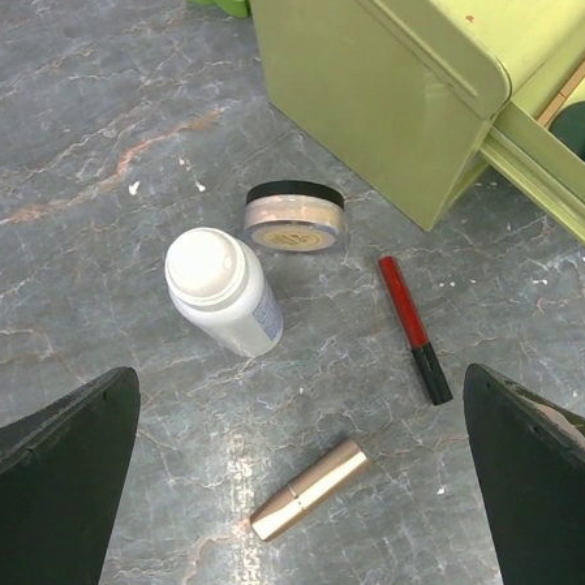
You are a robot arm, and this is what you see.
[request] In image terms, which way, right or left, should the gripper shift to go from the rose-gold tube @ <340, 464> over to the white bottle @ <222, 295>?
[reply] Left.
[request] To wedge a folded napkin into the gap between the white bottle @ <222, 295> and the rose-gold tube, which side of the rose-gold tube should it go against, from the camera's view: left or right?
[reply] Left.
